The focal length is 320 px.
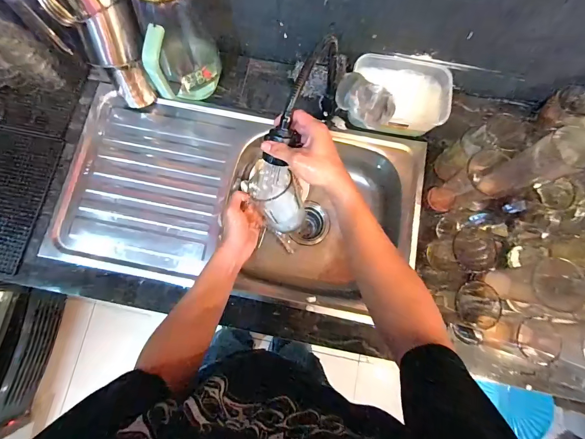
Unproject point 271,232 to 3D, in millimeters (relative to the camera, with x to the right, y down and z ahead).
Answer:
(-54, 32, 804)

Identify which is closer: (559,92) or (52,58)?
(52,58)

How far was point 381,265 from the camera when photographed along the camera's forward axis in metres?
0.424

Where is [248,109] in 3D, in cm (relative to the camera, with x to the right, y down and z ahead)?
(-10.2, -25.3, 73.4)

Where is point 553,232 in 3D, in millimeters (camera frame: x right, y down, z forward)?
(476, 24, 626)

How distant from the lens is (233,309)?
0.636 metres

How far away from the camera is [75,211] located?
0.642 m

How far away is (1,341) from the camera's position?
3.551 ft

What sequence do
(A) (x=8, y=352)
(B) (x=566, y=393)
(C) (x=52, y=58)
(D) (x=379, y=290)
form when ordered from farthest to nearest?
1. (A) (x=8, y=352)
2. (B) (x=566, y=393)
3. (C) (x=52, y=58)
4. (D) (x=379, y=290)

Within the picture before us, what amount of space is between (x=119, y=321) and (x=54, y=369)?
11.62 inches

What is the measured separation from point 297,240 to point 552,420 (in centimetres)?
120.7

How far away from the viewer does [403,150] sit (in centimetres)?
70.6

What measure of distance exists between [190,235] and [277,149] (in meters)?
0.319

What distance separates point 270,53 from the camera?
0.715m

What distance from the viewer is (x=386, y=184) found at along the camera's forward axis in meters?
0.756

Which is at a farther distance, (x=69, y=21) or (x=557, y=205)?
(x=557, y=205)

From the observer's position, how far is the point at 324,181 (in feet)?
1.431

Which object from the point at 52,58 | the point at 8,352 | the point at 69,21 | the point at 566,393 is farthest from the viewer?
the point at 8,352

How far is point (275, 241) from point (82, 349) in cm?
117.6

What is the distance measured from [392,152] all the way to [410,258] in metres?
0.228

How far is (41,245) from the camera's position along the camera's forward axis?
0.625 meters

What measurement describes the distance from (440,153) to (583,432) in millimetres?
1168
